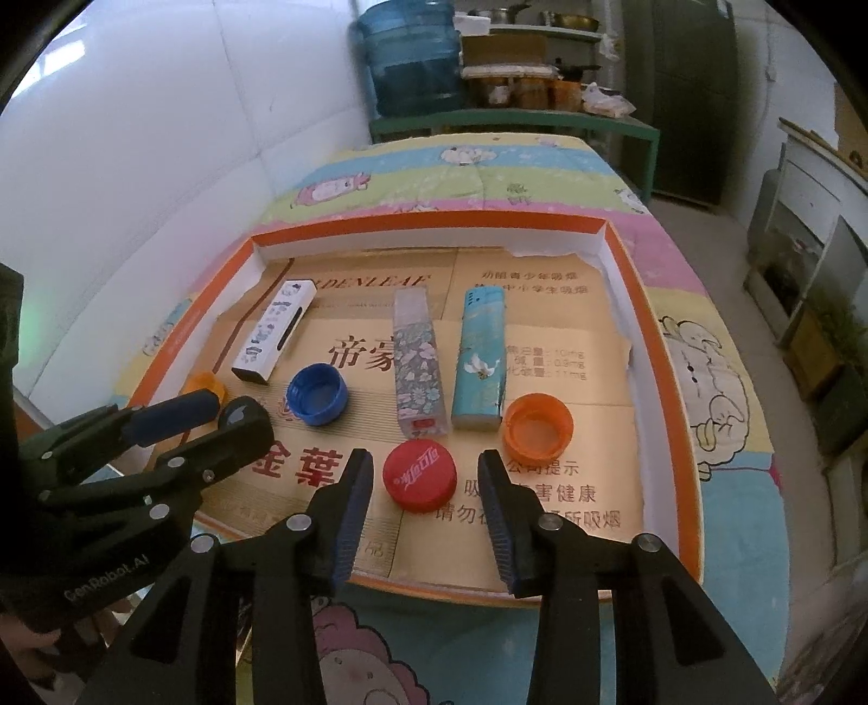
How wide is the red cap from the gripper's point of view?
~1.1 inches
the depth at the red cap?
~4.9 inches
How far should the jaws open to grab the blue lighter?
~0.9 inches
